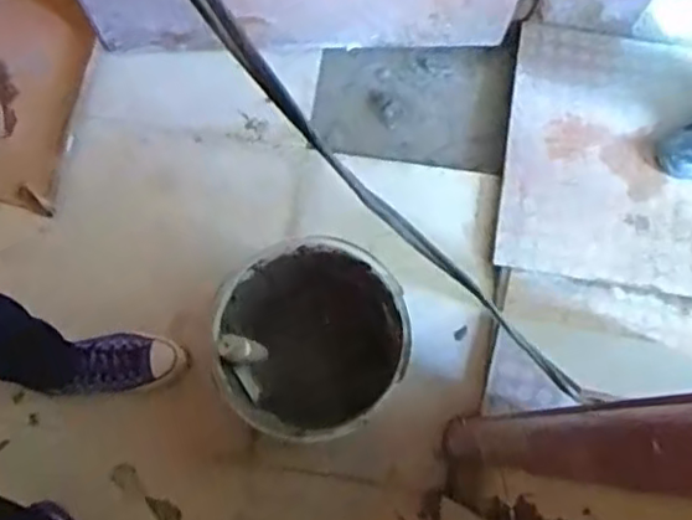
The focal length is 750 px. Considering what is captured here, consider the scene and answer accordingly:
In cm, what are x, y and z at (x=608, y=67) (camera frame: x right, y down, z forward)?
(50.9, -37.3, 147.3)

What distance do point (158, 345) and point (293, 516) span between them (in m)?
0.406

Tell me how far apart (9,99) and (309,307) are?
2.336ft

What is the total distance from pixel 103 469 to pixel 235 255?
45.3cm

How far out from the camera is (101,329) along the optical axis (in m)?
1.404

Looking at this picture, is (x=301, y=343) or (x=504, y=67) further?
(x=504, y=67)

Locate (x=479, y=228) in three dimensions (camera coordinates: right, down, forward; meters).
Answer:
(0.246, -0.057, 1.398)

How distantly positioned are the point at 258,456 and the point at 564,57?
0.976m

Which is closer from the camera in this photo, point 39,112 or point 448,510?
point 448,510

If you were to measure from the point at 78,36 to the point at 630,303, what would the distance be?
3.798 feet

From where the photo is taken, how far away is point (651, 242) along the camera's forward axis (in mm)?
1388

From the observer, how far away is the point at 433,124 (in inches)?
58.46

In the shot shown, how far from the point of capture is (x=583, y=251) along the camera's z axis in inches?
54.60

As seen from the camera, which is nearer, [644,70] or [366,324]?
[366,324]

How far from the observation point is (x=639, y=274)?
4.522 ft

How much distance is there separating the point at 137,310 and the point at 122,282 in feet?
0.209

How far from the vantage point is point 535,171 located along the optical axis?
142.3 centimetres

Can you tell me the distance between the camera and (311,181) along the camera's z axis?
1.440 meters

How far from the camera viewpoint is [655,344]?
52.90 inches

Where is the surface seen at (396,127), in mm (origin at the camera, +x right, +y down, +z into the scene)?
(97, -258, 1463)

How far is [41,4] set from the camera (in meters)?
1.446
